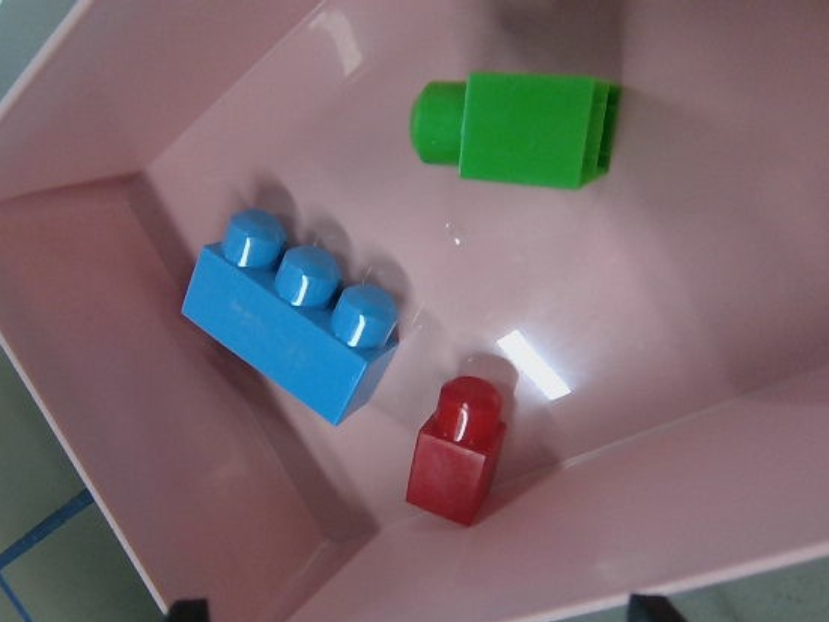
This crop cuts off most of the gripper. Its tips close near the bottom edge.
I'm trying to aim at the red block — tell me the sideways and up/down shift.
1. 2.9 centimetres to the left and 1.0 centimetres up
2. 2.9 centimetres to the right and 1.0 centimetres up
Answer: 2. 2.9 centimetres to the right and 1.0 centimetres up
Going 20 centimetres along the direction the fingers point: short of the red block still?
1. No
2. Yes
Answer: 1. No
